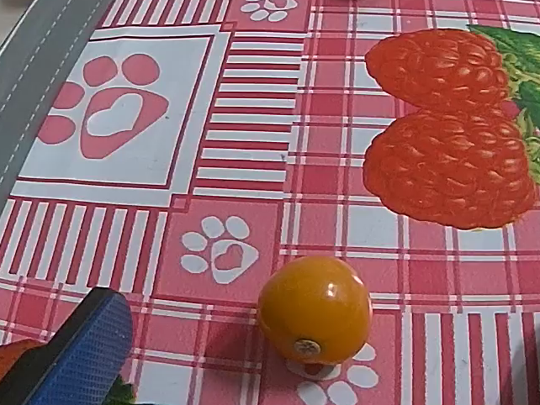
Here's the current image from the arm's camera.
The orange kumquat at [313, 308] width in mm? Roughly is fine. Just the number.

22

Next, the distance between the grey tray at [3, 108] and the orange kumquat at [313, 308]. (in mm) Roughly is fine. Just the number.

104

